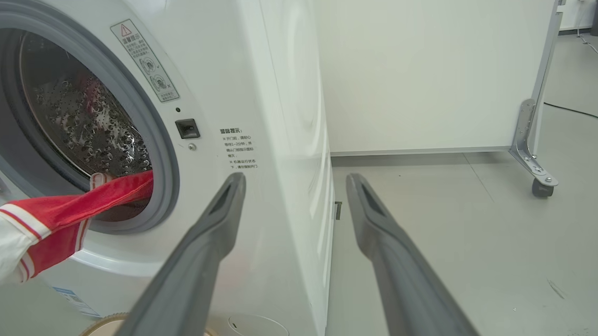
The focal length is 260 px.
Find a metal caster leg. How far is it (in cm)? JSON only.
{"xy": [545, 181], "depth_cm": 69.4}
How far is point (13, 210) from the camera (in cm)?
27.1
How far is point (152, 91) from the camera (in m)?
0.270
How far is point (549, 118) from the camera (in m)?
1.119
